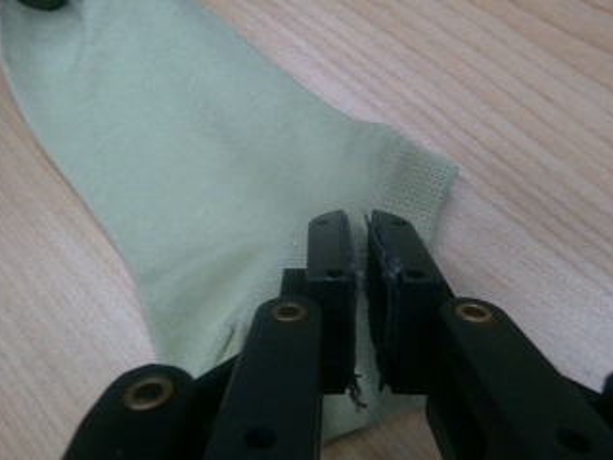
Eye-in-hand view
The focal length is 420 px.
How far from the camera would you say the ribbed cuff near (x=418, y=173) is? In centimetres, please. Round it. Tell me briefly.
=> Looking through the camera, the ribbed cuff near (x=418, y=173) is about 10 cm away.
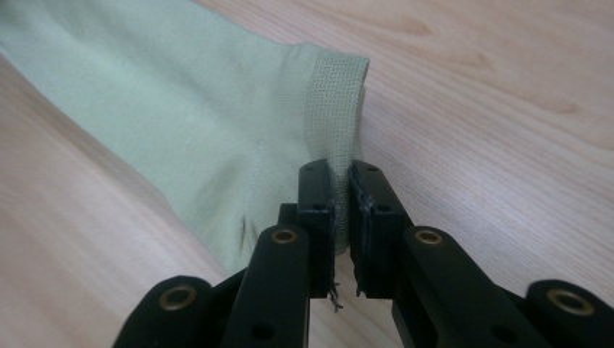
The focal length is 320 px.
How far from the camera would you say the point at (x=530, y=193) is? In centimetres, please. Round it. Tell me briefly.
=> Looking through the camera, the point at (x=530, y=193) is about 15 cm away.
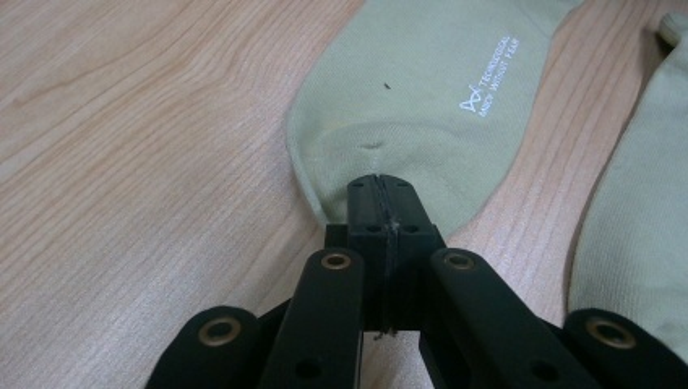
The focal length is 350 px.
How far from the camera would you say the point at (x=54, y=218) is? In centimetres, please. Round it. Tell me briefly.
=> Looking through the camera, the point at (x=54, y=218) is about 11 cm away.
